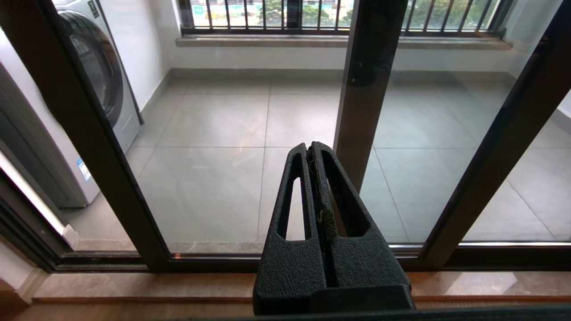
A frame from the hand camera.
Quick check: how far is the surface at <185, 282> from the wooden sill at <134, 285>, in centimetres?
17.9 cm
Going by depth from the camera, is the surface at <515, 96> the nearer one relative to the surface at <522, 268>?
yes
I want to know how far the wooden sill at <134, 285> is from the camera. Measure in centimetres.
99.3 cm
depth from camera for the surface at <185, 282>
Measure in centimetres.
100.2 cm
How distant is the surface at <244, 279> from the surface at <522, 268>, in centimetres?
103.0 cm
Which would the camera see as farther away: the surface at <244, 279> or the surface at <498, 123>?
the surface at <244, 279>
